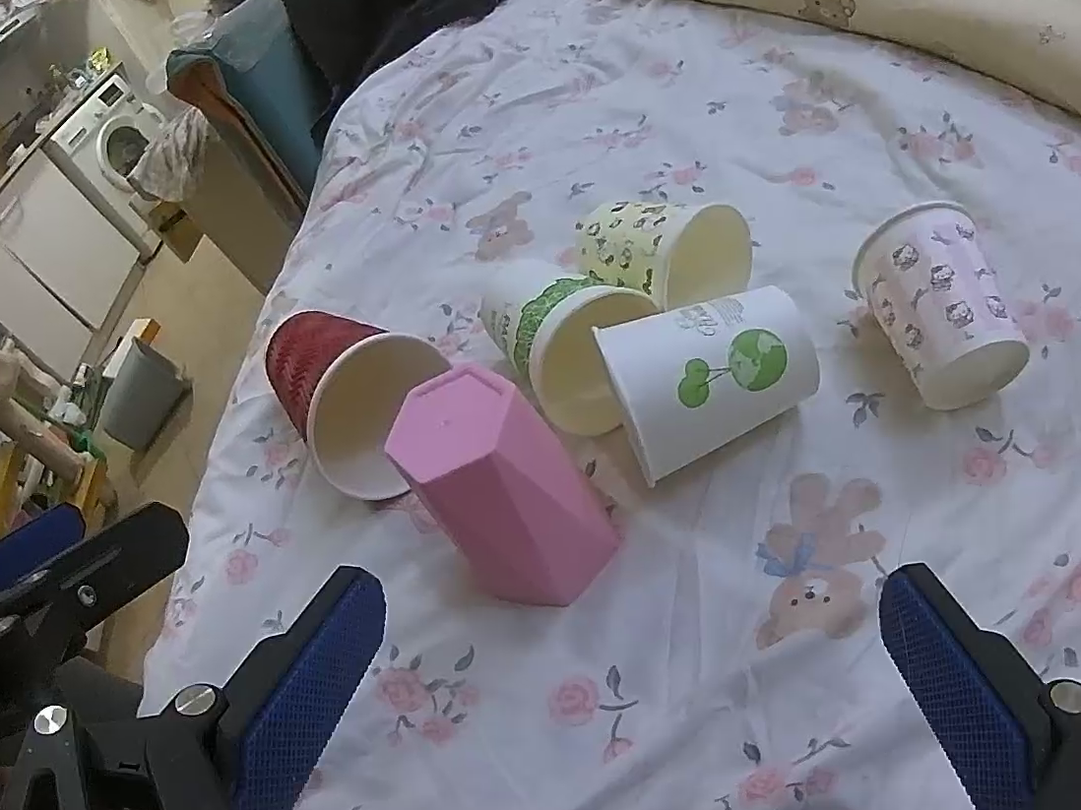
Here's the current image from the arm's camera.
To put the tree-print cup at (702,372) on the opposite side of the pink cup at (483,461) in the camera's view, should it be moved right or left? Answer in JSON.
Answer:
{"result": "left"}
To guard the pink cup at (483,461) against a sideways collision with the tree-print cup at (702,372), on which side of the pink cup at (483,461) should a bumper go, right or left? Answer in JSON.
Answer:
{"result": "right"}
